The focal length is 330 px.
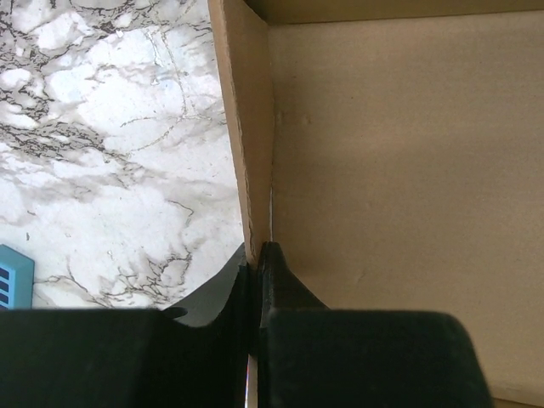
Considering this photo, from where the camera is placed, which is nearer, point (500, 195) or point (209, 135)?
point (500, 195)

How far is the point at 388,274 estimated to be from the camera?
0.531ft

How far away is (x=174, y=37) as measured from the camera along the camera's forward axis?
153 mm

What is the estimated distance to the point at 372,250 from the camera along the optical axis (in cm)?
16.0

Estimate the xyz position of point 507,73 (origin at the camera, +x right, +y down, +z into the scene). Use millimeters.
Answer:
(88, -51, 125)

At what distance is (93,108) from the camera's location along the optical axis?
0.176 meters

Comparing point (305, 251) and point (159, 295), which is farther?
point (159, 295)

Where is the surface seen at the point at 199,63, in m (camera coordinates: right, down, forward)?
(-0.035, -0.067, 0.154)

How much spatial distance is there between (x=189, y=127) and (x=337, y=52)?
78mm

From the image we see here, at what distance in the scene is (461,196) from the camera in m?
0.143

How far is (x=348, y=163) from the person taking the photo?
0.150 meters

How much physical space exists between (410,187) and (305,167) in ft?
0.155

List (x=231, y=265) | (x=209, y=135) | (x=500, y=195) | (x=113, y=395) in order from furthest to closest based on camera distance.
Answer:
(x=209, y=135) > (x=500, y=195) > (x=231, y=265) > (x=113, y=395)

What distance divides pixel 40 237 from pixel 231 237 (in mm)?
137

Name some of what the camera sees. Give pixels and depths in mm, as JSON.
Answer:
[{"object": "paper box", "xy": [399, 170], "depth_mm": 146}]

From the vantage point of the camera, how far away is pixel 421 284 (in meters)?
0.160

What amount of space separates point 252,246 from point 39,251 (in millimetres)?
180

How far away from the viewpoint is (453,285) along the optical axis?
156mm
